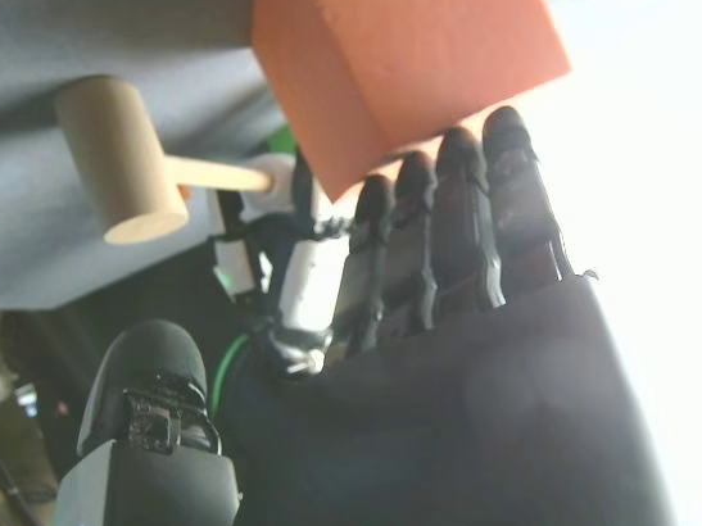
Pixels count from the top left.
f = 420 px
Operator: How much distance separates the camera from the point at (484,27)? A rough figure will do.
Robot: Maybe 176 mm.
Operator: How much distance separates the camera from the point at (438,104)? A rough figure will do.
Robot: Maybe 164 mm.
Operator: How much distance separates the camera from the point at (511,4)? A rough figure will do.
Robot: Maybe 180 mm.
